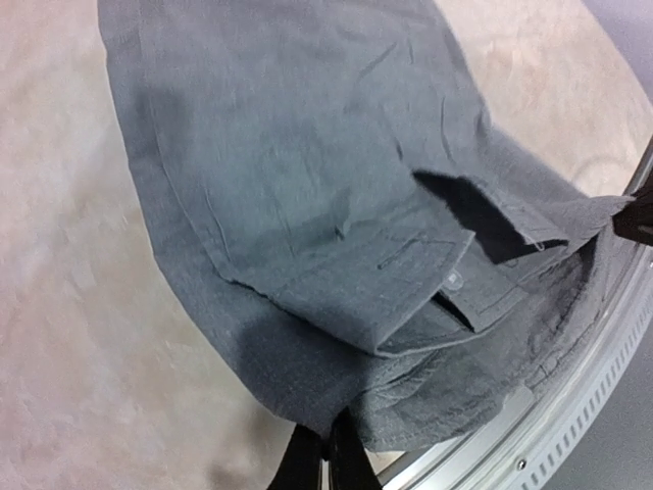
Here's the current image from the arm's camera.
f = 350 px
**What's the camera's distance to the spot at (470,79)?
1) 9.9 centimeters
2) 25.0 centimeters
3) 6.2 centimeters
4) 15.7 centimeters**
2

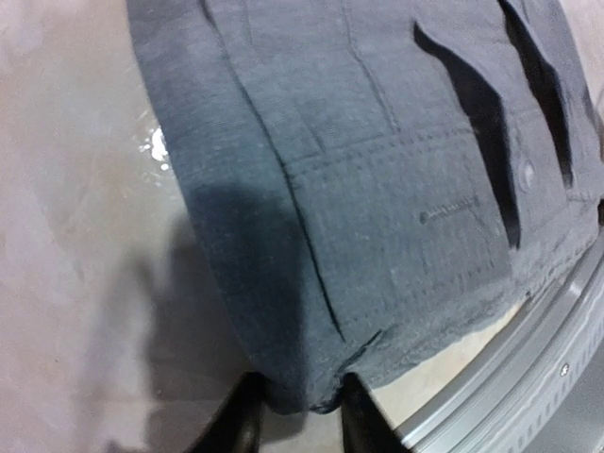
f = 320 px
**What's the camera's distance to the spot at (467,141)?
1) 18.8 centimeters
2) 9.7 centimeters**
2

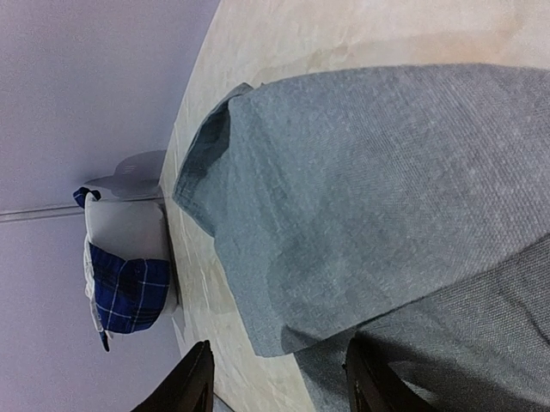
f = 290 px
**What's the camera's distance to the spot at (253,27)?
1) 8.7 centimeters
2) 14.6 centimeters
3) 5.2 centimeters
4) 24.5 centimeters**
2

